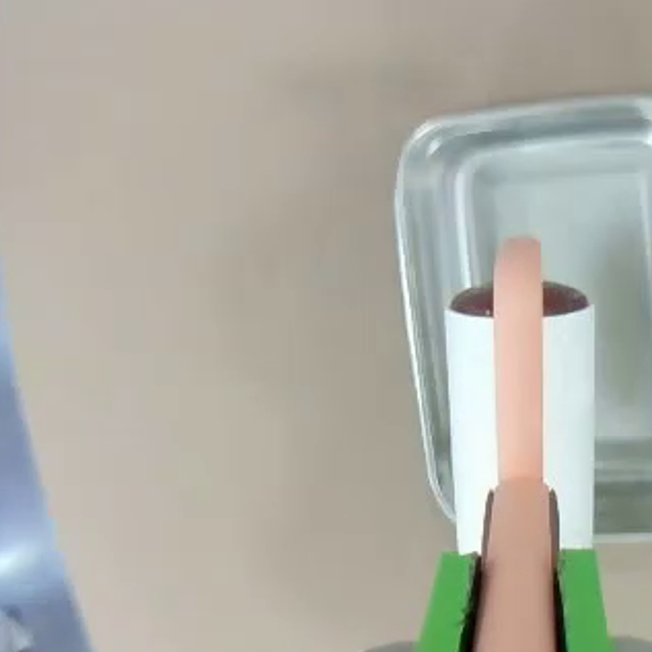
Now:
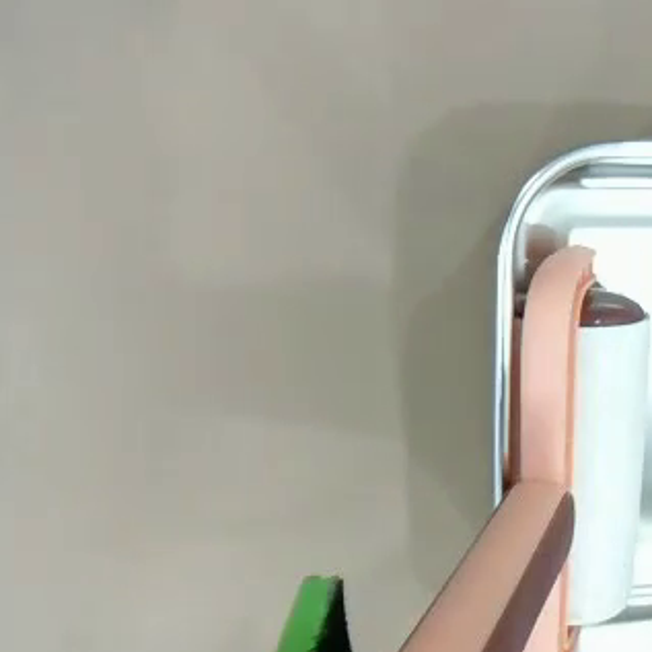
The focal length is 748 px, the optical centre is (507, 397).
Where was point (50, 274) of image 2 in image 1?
[200, 245]
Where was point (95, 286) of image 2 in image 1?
[225, 251]
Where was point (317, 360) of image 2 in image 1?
[350, 289]
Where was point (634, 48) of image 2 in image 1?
[522, 63]
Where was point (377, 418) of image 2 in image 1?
[388, 326]
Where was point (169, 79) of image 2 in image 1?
[258, 125]
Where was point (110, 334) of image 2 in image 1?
[234, 279]
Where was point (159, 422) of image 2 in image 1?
[263, 334]
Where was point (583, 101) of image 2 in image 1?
[493, 104]
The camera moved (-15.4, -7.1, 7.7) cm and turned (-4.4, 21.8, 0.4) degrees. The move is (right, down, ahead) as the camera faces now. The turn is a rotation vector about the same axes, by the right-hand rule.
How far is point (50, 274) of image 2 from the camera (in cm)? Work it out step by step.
In image 1: (200, 245)
Lens distortion: too large to triangulate
Estimated depth ≈ 21.9 cm
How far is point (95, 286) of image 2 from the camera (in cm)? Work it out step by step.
In image 1: (225, 251)
Lens distortion: too large to triangulate
Estimated depth ≈ 22.3 cm
